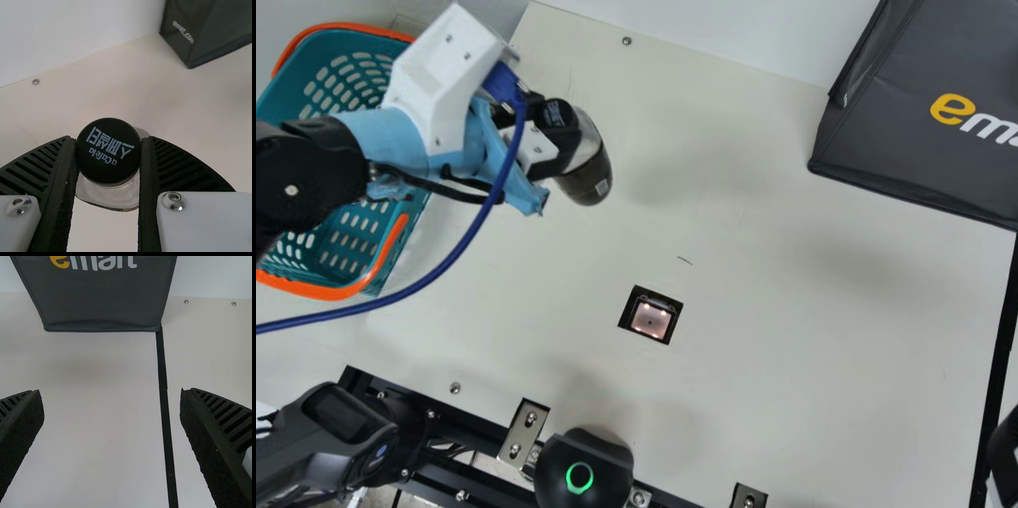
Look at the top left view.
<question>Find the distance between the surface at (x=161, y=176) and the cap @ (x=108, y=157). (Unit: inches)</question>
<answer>Around 1.4 in, point to point.</answer>
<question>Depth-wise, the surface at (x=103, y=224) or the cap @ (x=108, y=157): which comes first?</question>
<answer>Looks like the cap @ (x=108, y=157).</answer>
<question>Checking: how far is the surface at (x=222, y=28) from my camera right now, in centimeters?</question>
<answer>I'd estimate 39.7 cm.</answer>
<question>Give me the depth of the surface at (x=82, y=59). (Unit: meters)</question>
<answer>Somewhere near 0.462 m.</answer>
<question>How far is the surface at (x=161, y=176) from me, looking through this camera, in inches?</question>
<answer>It's 3.5 in away.</answer>
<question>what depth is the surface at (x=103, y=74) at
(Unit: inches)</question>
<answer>Approximately 17.6 in.</answer>
